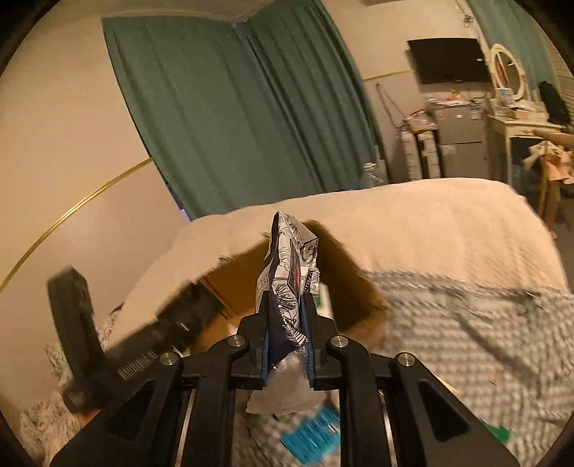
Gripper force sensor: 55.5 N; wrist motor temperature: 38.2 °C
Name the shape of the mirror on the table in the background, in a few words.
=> oval
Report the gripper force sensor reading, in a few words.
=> 55.5 N
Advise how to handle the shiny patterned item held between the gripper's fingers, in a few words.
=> grip gently, avoid crushing it
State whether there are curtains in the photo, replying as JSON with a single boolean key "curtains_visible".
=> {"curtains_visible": true}
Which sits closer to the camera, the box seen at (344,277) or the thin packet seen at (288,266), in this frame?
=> the thin packet
